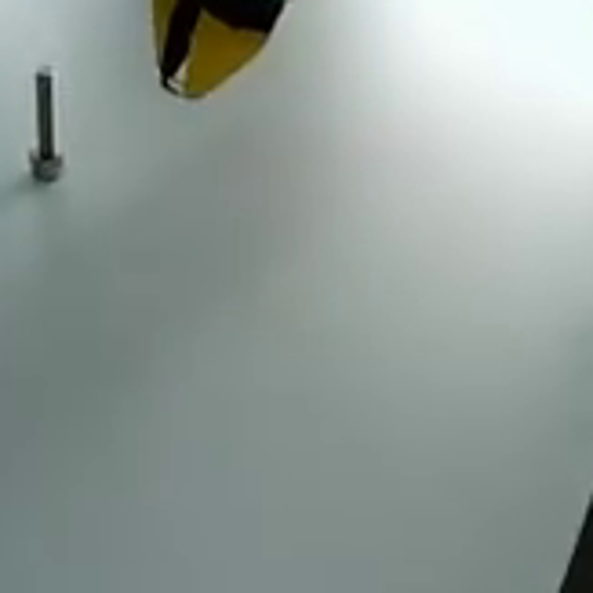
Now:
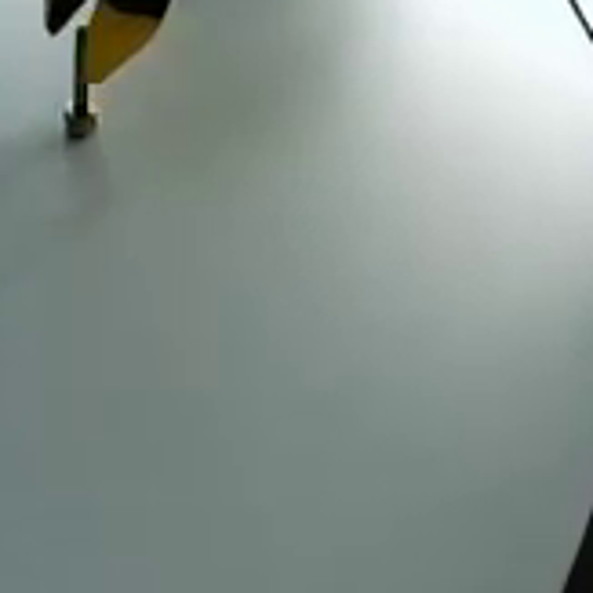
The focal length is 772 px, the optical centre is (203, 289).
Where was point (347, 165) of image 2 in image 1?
[325, 196]
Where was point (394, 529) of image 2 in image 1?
[372, 581]
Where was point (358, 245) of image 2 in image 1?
[335, 281]
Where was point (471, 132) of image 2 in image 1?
[453, 154]
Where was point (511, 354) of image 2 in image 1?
[495, 390]
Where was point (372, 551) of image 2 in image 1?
out of view
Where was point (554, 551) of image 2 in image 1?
out of view
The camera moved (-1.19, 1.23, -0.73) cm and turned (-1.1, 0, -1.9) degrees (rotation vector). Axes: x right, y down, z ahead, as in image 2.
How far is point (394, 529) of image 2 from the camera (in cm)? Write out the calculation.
Match in image 1: (372, 581)
Lens distortion: too large to triangulate
Depth by eye ~ 24.2 cm
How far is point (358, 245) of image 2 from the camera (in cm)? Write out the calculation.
Match in image 1: (335, 281)
Lens distortion: small
With the camera's turn undone = (335, 281) rotated by (1.1, 0, 1.9) degrees = (335, 271)
Shift in y = 271 - 245 = 26 px
Pixels from centre = 271 - 289 = -18 px
Depth = (focal length * move down - pixels from centre * move ahead) / shift = (772 * 1.23 - (-18) * (-0.73)) / 26 = (949.56 - 13.14) / 26 = 936.42 / 26 = 36.0 cm
